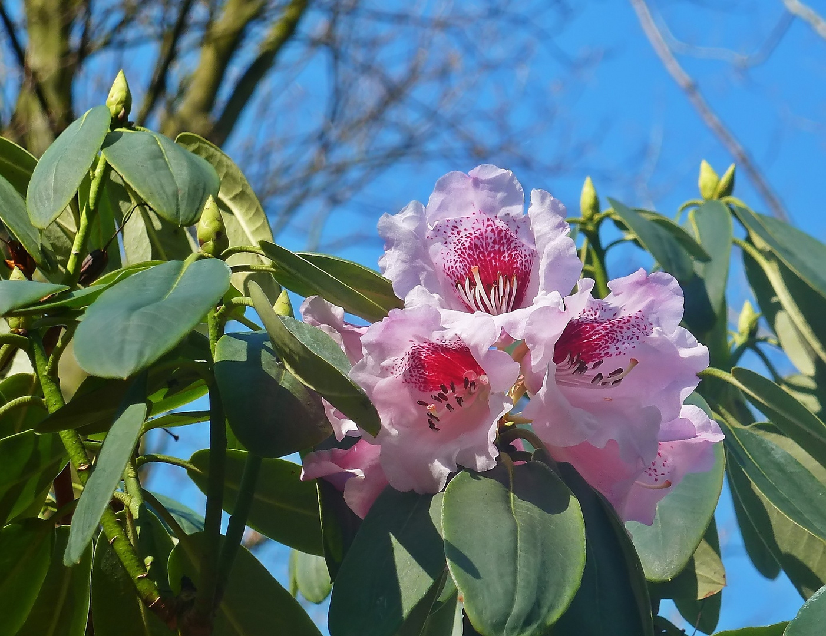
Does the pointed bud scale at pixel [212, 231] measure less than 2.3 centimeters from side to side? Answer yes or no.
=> Yes
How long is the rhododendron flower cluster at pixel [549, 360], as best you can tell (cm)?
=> 15 centimeters
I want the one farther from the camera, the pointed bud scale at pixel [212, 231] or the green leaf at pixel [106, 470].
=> The pointed bud scale
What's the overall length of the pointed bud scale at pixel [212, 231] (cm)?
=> 2 centimeters
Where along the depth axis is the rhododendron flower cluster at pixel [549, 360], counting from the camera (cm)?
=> 43 centimeters
